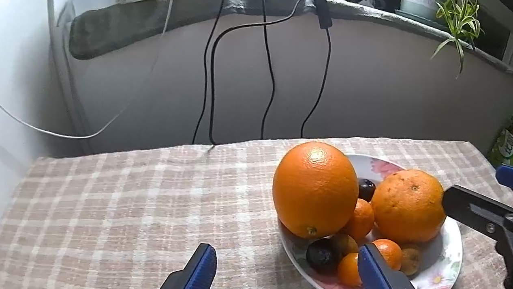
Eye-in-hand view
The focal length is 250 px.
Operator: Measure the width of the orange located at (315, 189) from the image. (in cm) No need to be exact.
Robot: around 6cm
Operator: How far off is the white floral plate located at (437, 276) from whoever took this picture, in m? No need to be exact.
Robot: around 0.17m
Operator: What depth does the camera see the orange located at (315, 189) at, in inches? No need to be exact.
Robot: around 6in
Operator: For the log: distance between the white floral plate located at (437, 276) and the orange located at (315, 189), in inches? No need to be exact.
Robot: around 5in
